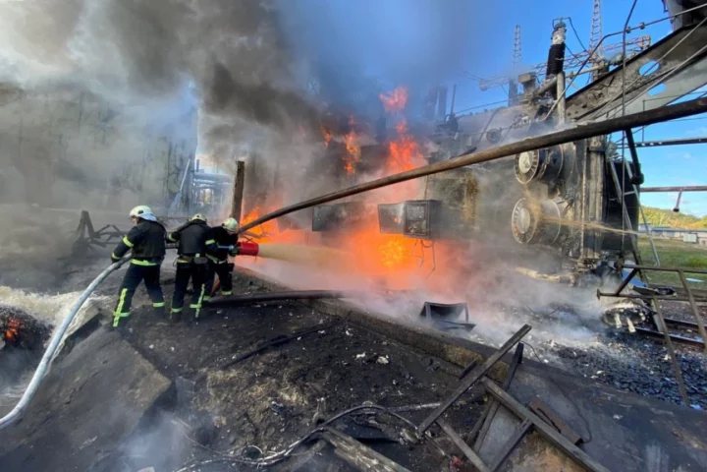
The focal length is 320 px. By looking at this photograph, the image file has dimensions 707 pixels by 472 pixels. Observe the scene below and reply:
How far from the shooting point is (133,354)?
161 inches

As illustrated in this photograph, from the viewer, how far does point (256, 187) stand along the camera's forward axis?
66.9 feet

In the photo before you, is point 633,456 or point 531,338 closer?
point 633,456

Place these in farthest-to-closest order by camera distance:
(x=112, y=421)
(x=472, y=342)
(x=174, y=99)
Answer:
(x=174, y=99) > (x=472, y=342) > (x=112, y=421)

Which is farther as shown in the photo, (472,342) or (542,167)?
(542,167)

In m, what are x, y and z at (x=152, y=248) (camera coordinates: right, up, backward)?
(-3.30, -0.20, -5.29)

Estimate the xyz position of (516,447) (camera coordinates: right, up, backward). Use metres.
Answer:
(1.11, -1.45, -2.21)

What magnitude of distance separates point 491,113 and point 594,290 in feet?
54.3

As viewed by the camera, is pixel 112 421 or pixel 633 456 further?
pixel 112 421

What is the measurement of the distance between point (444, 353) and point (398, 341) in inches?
30.2

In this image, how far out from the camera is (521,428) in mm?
2248

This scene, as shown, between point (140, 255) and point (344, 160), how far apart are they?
12.2 m

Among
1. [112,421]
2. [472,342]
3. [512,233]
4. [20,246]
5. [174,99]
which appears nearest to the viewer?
[112,421]

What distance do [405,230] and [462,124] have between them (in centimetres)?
1518

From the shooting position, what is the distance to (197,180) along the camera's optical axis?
102 feet

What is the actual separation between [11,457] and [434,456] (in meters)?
3.93

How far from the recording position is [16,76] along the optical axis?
43.6ft

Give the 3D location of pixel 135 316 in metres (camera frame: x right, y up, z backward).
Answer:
(-3.63, -1.33, -5.36)

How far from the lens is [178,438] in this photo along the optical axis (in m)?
2.75

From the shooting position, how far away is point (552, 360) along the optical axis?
5426mm

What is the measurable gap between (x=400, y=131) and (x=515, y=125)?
646 cm

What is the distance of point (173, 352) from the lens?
4297 mm

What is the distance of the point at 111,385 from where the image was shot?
370cm
